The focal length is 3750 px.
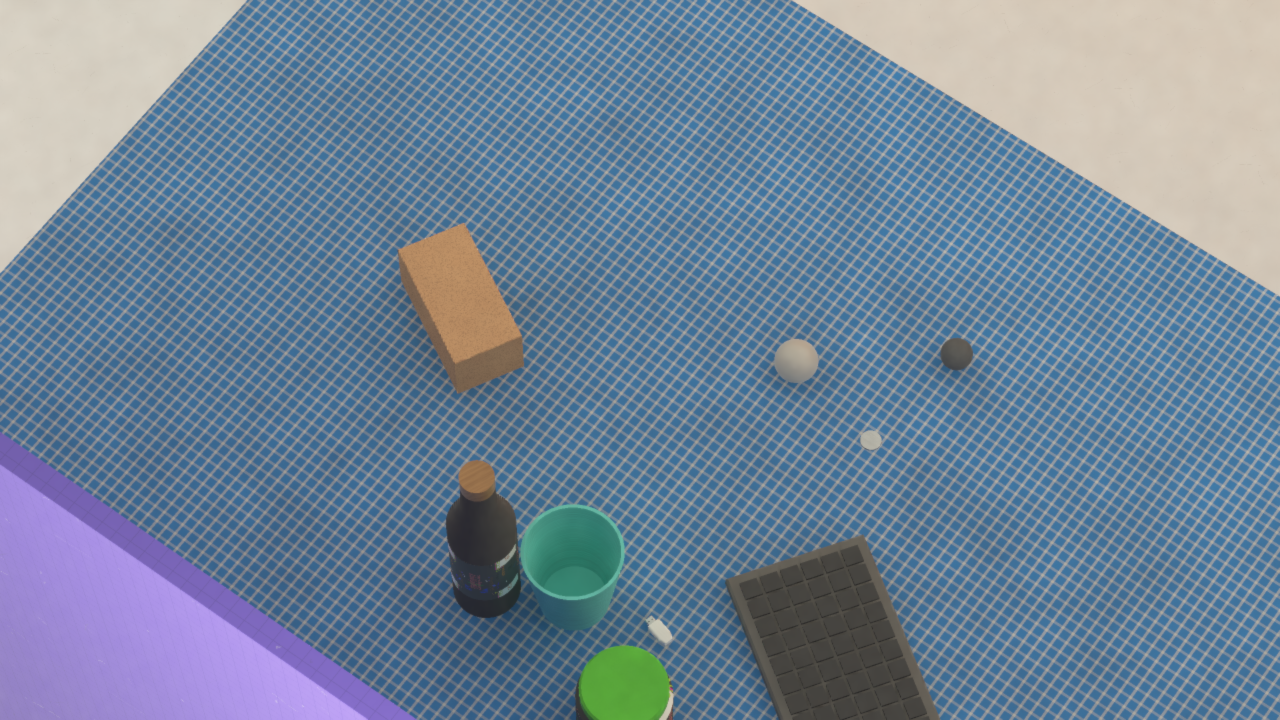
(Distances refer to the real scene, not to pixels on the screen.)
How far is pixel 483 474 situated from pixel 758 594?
31.7 centimetres

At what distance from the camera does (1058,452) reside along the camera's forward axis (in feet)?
11.028

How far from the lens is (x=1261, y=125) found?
174.42 inches

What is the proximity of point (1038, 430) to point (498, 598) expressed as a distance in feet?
1.692

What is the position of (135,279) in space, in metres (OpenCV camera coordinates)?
(-0.463, -0.074, 3.441)

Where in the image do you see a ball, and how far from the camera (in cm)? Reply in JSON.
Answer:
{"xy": [956, 354], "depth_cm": 337.4}

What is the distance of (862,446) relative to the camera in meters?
3.363

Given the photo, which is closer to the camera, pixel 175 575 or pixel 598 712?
pixel 175 575

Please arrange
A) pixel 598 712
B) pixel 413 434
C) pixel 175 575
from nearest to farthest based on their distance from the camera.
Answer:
pixel 175 575 < pixel 598 712 < pixel 413 434

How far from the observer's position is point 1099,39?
448.4 cm

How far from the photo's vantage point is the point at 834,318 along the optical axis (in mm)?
3422

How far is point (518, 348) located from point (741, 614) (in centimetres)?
31.8

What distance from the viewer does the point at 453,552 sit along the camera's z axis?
3.192m

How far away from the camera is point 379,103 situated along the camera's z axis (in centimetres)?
352.4

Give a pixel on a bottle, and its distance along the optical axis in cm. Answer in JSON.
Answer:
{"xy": [483, 545], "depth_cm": 315.9}

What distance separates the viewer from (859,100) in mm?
3525

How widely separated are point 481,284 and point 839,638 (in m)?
0.456

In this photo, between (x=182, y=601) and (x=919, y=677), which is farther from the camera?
(x=919, y=677)

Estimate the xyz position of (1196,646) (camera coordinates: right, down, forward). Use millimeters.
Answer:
(487, 251, 3277)
